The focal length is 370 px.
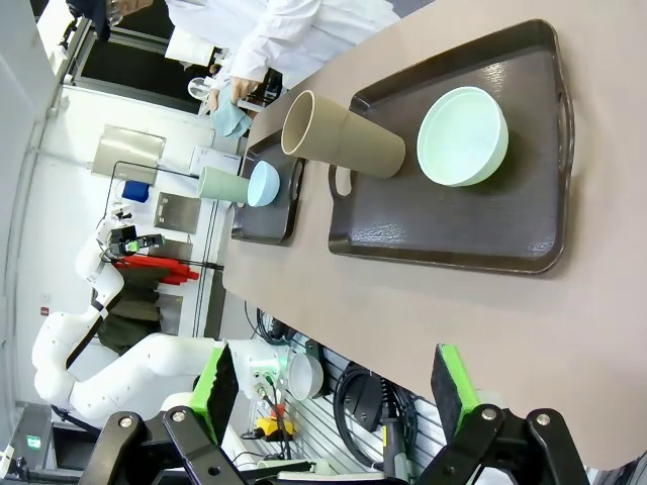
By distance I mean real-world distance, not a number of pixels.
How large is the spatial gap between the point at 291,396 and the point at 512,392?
0.77 metres

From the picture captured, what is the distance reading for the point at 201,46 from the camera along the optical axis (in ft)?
8.49

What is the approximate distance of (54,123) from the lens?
319.5 centimetres

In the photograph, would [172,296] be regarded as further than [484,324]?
Yes

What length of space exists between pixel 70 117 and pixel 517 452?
15.220ft

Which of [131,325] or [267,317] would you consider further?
[131,325]

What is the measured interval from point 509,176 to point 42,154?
455.6 cm

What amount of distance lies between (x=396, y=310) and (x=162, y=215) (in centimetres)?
421.1

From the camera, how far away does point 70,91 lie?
3.21 m

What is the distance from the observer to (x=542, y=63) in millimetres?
325

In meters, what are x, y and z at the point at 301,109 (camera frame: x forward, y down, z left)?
(0.477, -0.192, 0.033)

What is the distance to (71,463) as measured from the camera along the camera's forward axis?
4.00 metres

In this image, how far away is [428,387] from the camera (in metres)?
0.41

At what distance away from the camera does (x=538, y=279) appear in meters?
0.32

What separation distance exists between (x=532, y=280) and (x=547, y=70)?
233 millimetres

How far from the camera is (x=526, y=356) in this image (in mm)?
313

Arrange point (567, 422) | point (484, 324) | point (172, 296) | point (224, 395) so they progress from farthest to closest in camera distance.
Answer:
point (172, 296)
point (484, 324)
point (567, 422)
point (224, 395)

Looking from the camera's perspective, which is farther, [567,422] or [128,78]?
[128,78]

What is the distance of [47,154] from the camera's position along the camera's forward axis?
322.1 cm

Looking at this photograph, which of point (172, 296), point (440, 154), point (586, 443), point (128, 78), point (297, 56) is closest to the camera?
point (586, 443)

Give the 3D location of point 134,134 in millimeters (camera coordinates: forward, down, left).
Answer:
(3711, -1330, 2206)

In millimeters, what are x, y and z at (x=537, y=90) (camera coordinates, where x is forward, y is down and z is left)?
(331, -176, -233)

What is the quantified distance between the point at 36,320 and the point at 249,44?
14.713ft
